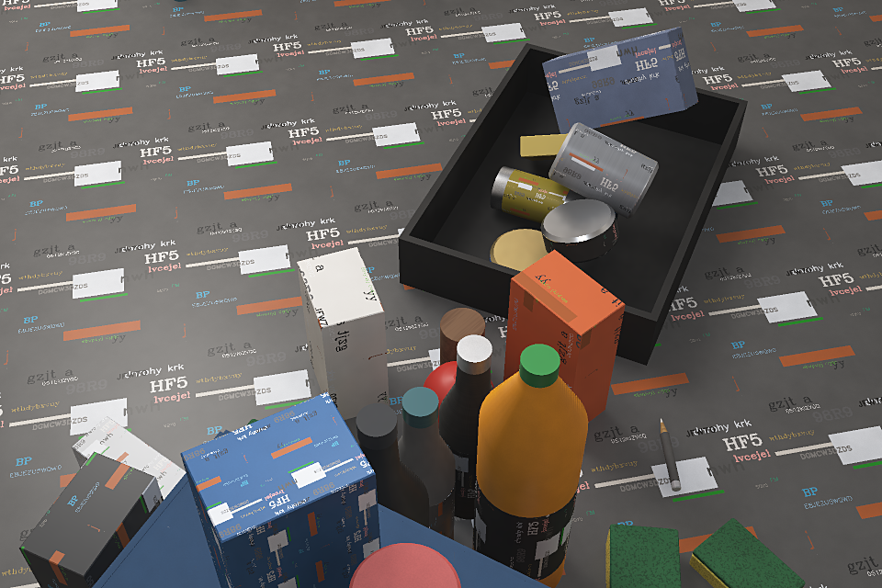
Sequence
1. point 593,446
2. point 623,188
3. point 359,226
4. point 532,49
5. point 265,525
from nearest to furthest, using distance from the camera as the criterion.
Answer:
point 265,525
point 593,446
point 623,188
point 359,226
point 532,49

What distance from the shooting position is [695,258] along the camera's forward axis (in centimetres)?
134.8

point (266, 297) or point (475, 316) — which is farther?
point (266, 297)

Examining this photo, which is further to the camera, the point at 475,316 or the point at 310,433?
the point at 475,316

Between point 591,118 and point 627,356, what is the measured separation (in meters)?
0.308

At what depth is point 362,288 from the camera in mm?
1104

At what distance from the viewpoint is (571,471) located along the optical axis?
90.7 centimetres

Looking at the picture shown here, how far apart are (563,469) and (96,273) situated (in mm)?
685

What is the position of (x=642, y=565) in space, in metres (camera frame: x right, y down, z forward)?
(0.186, 0.250, 1.040)

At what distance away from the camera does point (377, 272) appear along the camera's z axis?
133.2cm

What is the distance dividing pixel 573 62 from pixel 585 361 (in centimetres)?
43.3

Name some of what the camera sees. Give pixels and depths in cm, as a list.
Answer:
- can [581,230]: 125.3 cm

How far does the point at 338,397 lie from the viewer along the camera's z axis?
1158 millimetres

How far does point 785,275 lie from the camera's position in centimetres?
133.1

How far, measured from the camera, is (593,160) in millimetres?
1286

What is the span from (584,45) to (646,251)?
416 mm

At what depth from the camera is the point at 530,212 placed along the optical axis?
135.4 centimetres

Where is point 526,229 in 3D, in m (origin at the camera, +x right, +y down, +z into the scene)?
(0.101, -0.076, 1.327)
